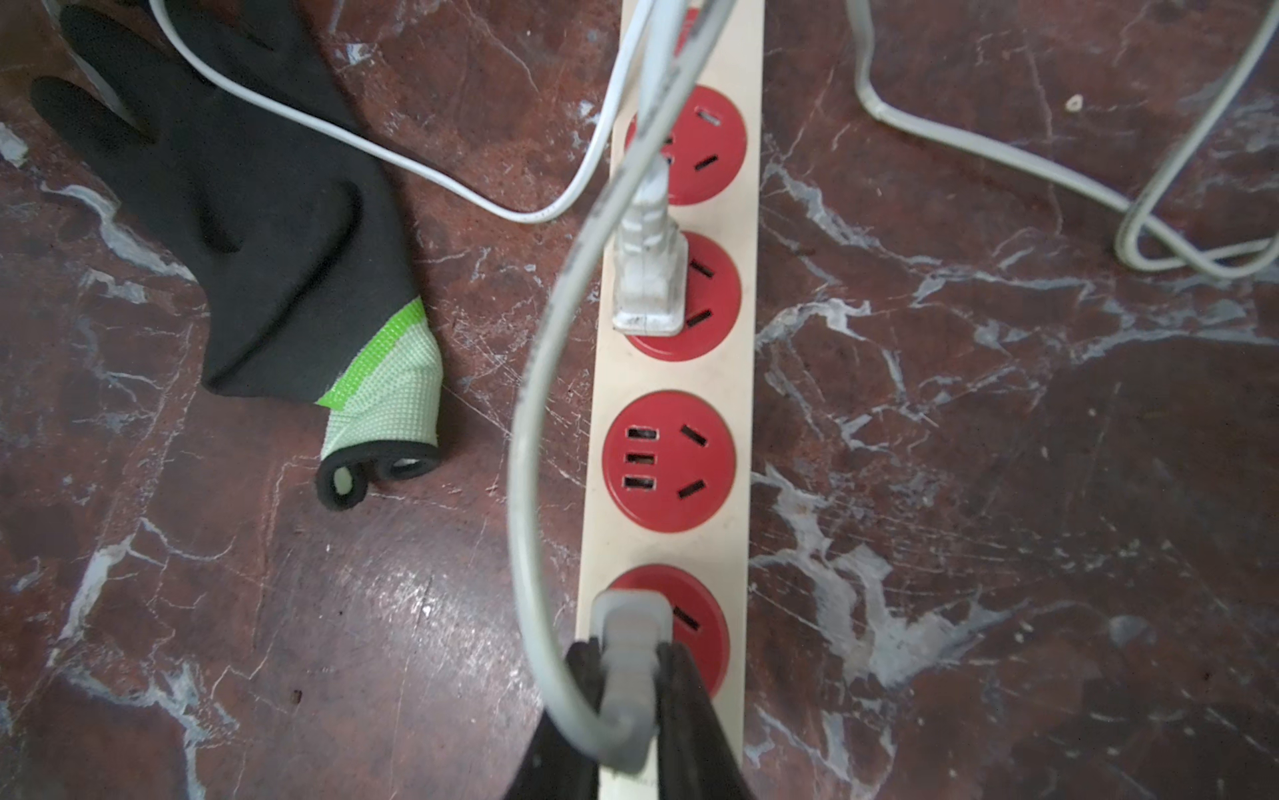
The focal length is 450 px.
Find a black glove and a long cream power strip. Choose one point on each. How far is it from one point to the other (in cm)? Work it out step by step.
Black glove: pixel (264, 201), depth ≈ 17.7 cm
Long cream power strip: pixel (623, 545), depth ≈ 12.5 cm
Difference across the image ≈ 18.0 cm
Depth difference = 17.7 − 12.5 = 5.2 cm
Straight-line distance = √(difference across the image² + depth difference²) = √(18.0² + 5.2²) = 18.7 cm
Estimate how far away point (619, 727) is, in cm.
7.1
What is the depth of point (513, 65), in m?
0.184
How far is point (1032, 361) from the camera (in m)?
0.144
